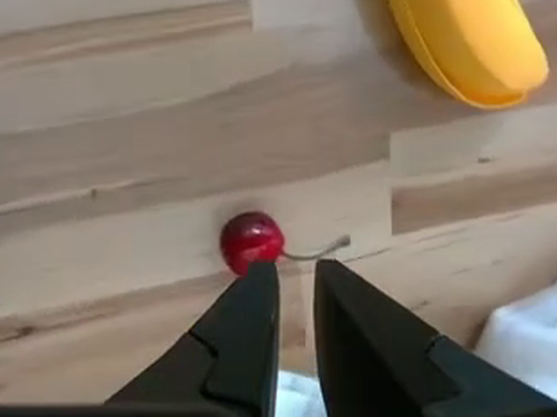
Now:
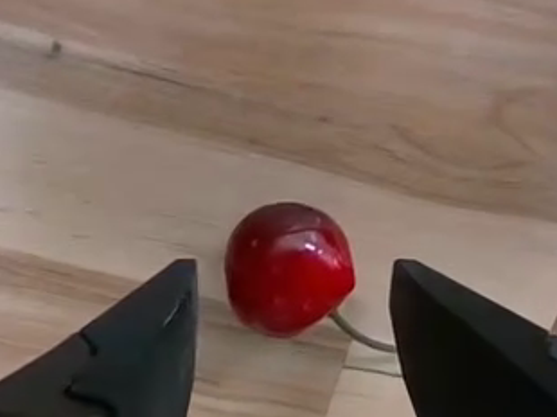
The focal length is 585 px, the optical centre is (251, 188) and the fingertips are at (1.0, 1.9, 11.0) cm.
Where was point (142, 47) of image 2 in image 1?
[135, 173]
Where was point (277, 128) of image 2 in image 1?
[219, 180]
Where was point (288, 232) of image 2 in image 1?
[246, 229]
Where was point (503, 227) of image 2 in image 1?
[344, 175]
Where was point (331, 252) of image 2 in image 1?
[269, 228]
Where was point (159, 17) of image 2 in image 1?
[136, 156]
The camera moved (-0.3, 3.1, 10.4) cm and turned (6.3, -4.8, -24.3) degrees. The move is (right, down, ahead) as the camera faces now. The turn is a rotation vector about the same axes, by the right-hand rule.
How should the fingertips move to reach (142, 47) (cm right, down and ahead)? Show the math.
Same point in image 1: (135, 173)
Lens distortion: small
Without the rotation = (135, 173) rotated by (-6.3, 4.8, 24.3) degrees = (187, 200)
Parallax in y = 200 - 47 = 153 px
Pixels from centre = 200 - 188 = 12 px
Depth = (focal length * move down - pixels from centre * move ahead) / parallax = (585 * 3.1 - 12 * 10.4) / 153 = (1813.5 - 124.8) / 153 = 1688.7 / 153 = 11.0 cm
Right of the camera = (x - centre x) * depth / focal length = (142 - 251) * 11.0 / 585 = -2.0 cm
Down from the camera = (y - centre y) * depth / focal length = (47 - 188) * 11.0 / 585 = -2.7 cm
Offset = (right, down, depth) - fingertips = (-2.0, -2.7, 11.0) - (1.0, 1.9, 11.0) = (-3.0, -4.6, 0.0) cm
Would closing now pinch that exact spot? no
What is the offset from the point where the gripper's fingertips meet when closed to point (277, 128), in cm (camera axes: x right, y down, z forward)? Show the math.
Same point in image 1: (219, 180)
Lens distortion: small
Without the rotation = (219, 180) rotated by (-6.3, 4.8, 24.3) degrees = (259, 240)
Parallax in y = 240 - 128 = 112 px
Pixels from centre = 240 - 188 = 52 px
Depth = (focal length * move down - pixels from centre * move ahead) / parallax = (585 * 3.1 - 52 * 10.4) / 112 = (1813.5 - 540.8) / 112 = 1272.7 / 112 = 11.4 cm
Right of the camera = (x - centre x) * depth / focal length = (277 - 251) * 11.4 / 585 = 0.5 cm
Down from the camera = (y - centre y) * depth / focal length = (128 - 188) * 11.4 / 585 = -1.2 cm
Offset = (right, down, depth) - fingertips = (0.5, -1.2, 11.4) - (1.0, 1.9, 11.0) = (-0.5, -3.1, 0.4) cm
Would closing now pinch that exact spot? no
